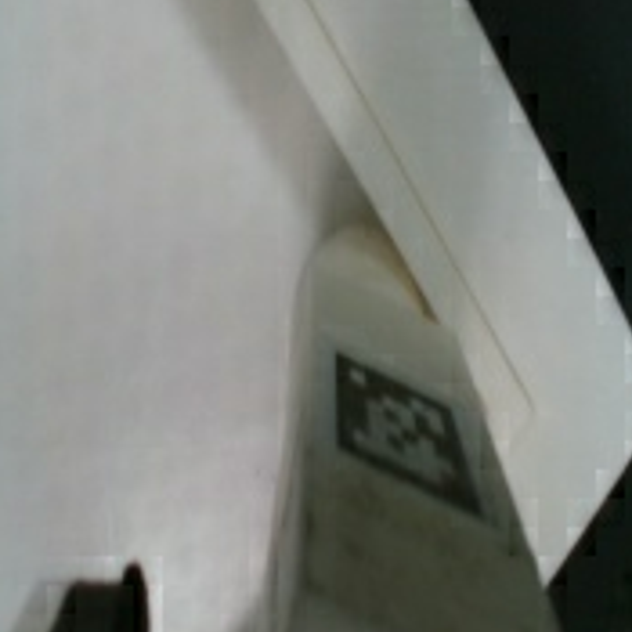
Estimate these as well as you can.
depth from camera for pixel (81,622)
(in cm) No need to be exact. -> 8
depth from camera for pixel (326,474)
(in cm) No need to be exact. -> 7
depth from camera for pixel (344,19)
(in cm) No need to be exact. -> 11
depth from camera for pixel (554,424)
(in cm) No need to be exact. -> 12
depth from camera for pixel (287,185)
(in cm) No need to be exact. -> 14
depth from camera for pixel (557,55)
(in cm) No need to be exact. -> 14
